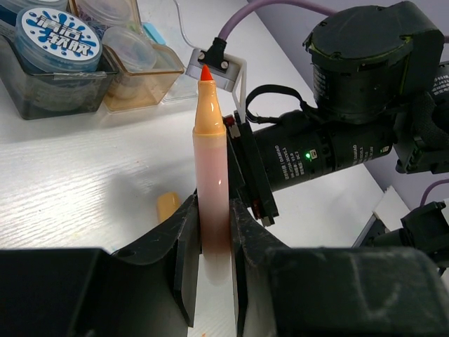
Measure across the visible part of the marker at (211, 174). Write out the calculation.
True span ~ 1.3 cm
Edge pixels: (196, 175), (227, 174)
Span in the image = sqrt((227 - 196)**2 + (175 - 174)**2) = 31 px
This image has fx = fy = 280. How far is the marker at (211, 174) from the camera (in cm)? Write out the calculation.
Depth = focal length * true span / span in the image = 280 * 1.3 / 31 = 11.7 cm
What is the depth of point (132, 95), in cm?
30.4
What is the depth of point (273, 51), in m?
0.705
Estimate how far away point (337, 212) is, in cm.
50.4
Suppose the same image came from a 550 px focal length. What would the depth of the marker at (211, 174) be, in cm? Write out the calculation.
Depth = focal length * true span / span in the image = 550 * 1.3 / 31 = 23.1 cm
